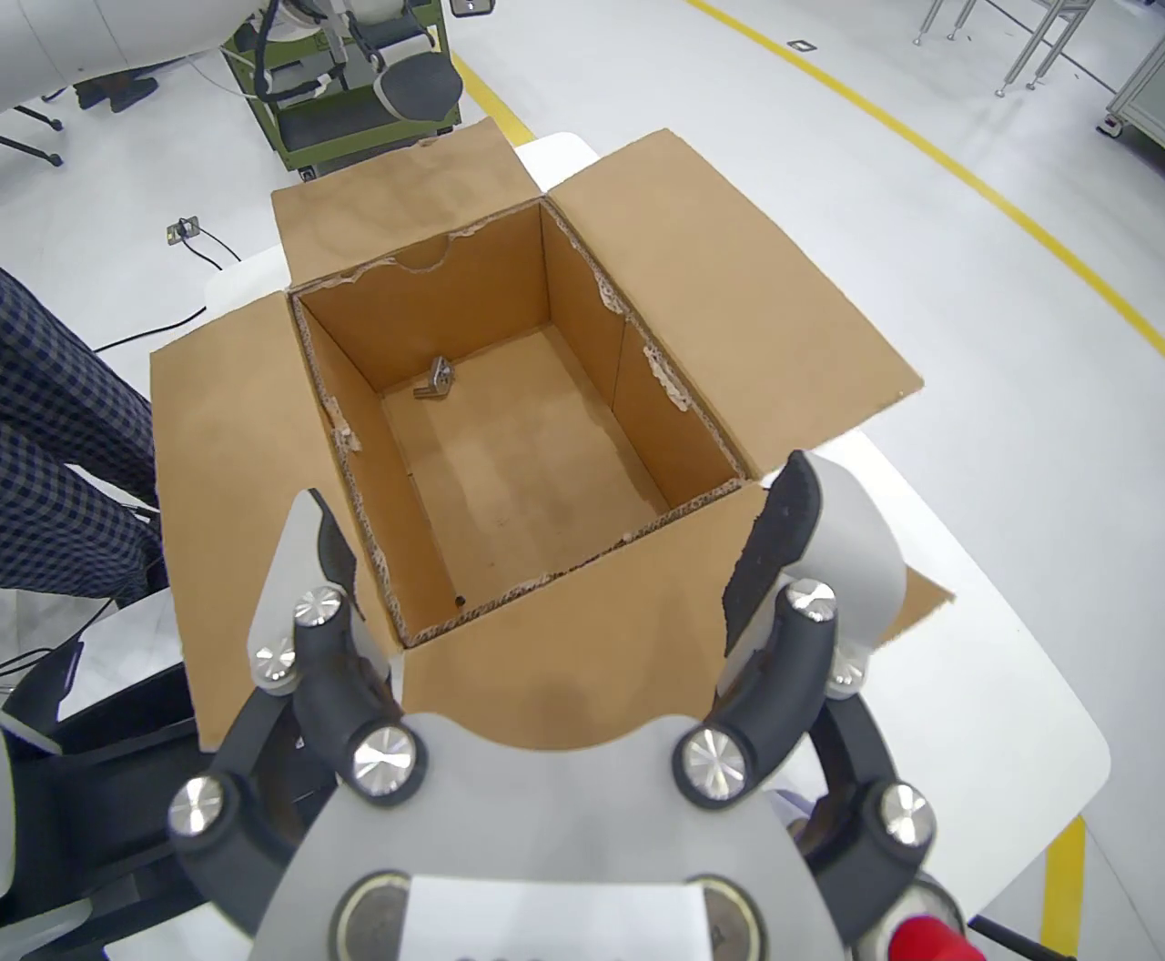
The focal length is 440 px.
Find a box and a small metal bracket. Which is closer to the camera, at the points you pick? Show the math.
Box: pixel (548, 529), depth ≈ 41.7 cm
Small metal bracket: pixel (439, 381), depth ≈ 46.3 cm
Depths: 41.7 < 46.3
Closer to the camera: box
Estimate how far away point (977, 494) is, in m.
1.076
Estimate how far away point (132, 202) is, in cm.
152.7
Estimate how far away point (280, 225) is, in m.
0.368
